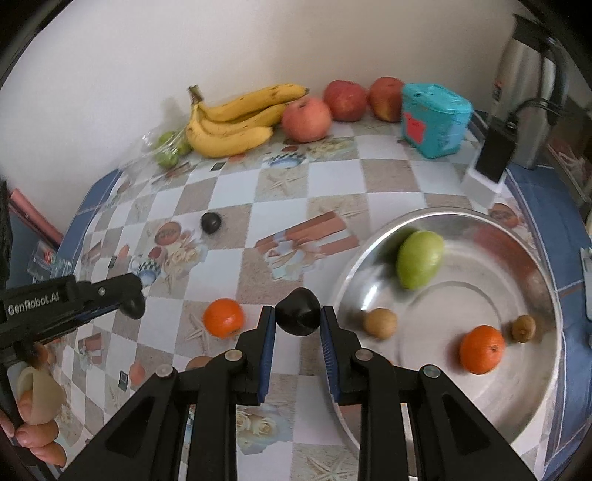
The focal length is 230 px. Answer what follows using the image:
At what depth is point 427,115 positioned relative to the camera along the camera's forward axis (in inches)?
7.71

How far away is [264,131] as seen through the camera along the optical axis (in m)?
0.301

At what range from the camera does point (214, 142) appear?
0.316 m

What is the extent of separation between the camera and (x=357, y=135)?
0.960ft

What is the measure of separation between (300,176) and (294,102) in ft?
0.404

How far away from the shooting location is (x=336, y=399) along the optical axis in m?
0.067

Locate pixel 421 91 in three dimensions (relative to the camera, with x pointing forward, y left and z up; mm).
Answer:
(189, -153, 197)

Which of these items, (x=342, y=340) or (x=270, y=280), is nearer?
(x=342, y=340)

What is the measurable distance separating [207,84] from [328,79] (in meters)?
0.236

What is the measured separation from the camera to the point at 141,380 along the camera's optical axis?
0.185 metres

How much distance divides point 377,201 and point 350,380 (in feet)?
0.654

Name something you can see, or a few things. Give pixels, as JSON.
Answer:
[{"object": "steel bowl", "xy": [545, 282]}]

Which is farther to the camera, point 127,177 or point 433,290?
point 127,177

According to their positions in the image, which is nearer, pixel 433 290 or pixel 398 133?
pixel 433 290

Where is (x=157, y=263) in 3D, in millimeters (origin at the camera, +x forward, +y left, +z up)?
(260, 181, -11)

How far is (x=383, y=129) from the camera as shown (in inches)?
11.46

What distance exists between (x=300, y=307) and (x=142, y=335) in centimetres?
22.0

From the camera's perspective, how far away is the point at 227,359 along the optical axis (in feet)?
0.246
